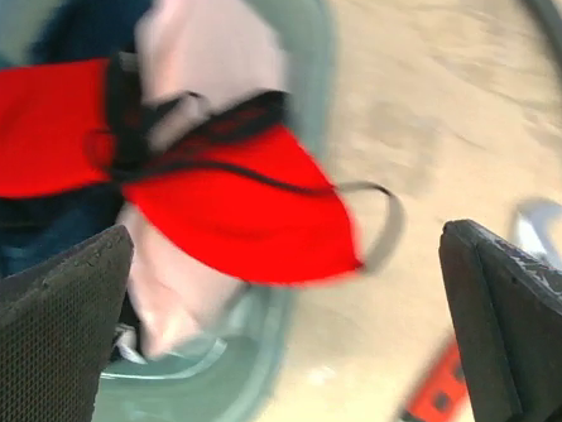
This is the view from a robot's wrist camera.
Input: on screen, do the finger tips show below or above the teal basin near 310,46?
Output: Below.
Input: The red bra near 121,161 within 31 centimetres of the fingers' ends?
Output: Yes.
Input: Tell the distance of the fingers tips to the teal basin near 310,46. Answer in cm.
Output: About 28.2 centimetres.
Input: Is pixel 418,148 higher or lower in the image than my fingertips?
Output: Higher.
